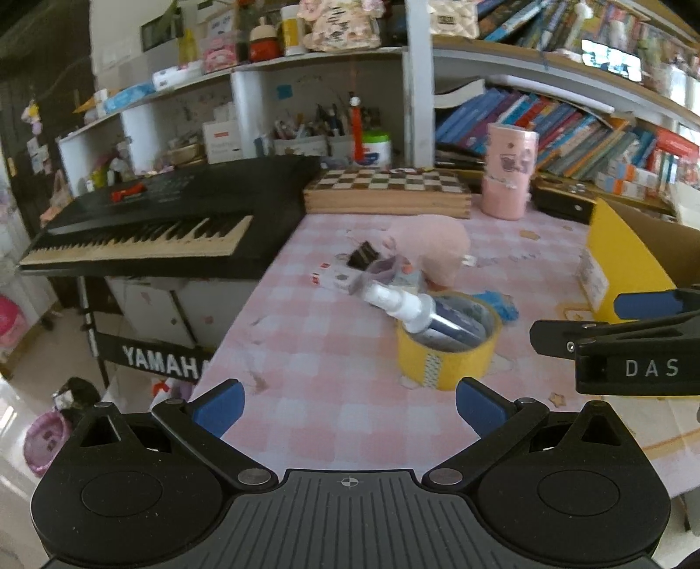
nearer of the spot at pixel [294, 143] and the spot at pixel [78, 367] = spot at pixel [294, 143]
deeper of the spot at pixel [225, 284] and the spot at pixel [224, 160] = spot at pixel [225, 284]
range to the spot at pixel [322, 353] (centimetres) = 30.0
depth order the spot at pixel [273, 436] vs the spot at pixel [152, 246] - farther = spot at pixel [152, 246]
3D distance between the spot at pixel [78, 367] and the spot at pixel [225, 284] (centimetres) = 109.5
